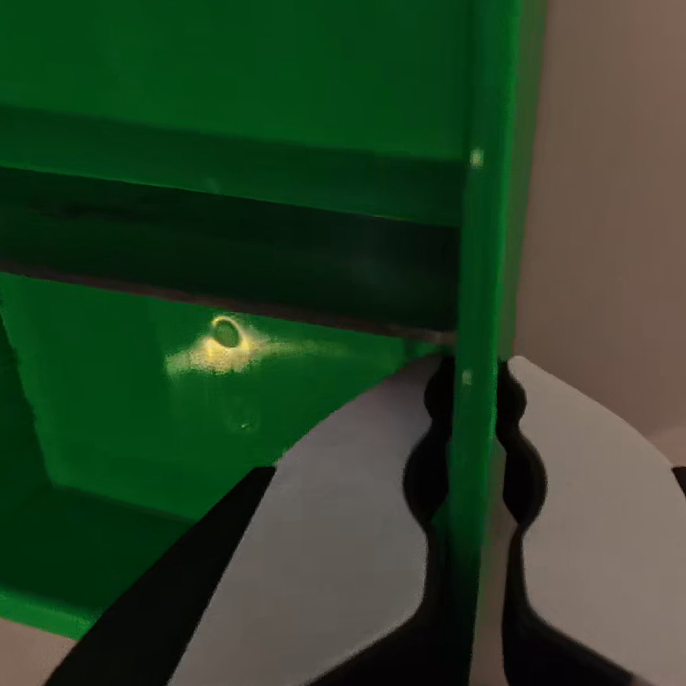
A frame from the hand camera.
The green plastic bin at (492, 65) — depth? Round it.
0.07m.
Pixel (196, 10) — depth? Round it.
0.17m.
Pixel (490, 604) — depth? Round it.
0.21m.
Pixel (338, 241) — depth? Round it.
0.15m.
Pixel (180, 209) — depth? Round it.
0.18m.
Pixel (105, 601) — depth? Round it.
0.22m.
